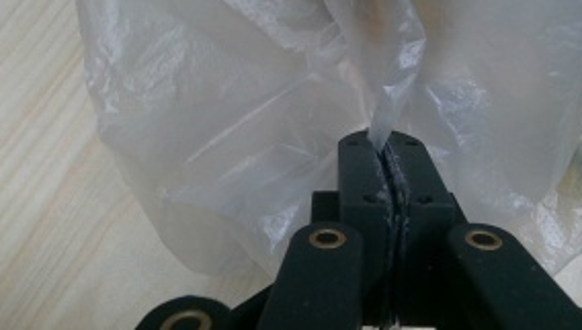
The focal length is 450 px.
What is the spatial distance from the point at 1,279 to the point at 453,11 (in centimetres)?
17.5

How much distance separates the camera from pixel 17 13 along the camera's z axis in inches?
7.67

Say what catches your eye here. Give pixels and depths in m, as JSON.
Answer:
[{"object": "bag", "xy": [396, 87], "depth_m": 0.122}]

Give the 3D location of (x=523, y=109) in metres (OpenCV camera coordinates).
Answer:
(0.070, -0.017, 0.126)

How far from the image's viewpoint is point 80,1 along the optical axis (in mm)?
191

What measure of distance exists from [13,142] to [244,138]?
3.48 inches

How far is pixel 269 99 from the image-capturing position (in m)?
0.170

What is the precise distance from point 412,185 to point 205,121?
0.346ft

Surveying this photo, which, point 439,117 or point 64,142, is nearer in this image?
point 439,117

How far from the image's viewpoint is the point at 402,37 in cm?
12.5

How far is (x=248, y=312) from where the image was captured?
0.065 metres

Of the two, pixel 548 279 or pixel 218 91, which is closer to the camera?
pixel 548 279

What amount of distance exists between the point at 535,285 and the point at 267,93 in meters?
0.128

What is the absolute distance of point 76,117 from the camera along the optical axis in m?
0.179

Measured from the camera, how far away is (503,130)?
128 millimetres

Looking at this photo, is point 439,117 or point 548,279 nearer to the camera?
point 548,279

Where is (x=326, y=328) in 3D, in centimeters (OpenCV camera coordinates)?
(0.5, 2.0, 5.5)

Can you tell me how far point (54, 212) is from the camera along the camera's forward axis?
0.557ft
